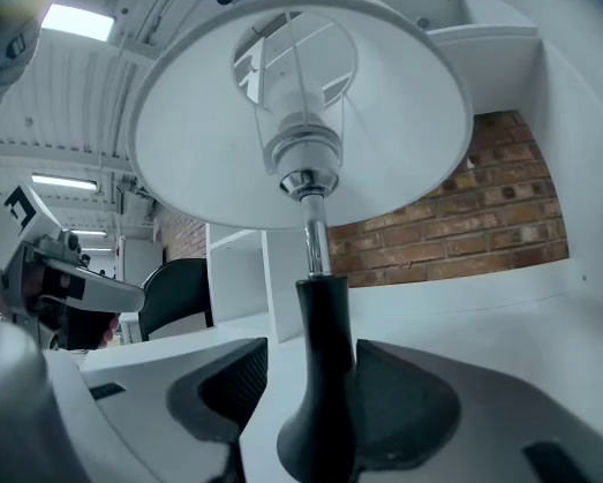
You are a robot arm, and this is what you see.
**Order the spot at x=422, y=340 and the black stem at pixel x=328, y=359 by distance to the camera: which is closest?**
the black stem at pixel x=328, y=359

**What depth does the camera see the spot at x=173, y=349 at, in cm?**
roughly 30.2 centimeters

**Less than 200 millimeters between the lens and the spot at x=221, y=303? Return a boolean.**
false

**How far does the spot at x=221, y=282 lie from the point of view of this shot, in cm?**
roughly 51.5 centimeters

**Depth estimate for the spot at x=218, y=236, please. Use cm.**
roughly 54.1 centimeters

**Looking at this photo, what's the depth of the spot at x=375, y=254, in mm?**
roughly 503 millimeters

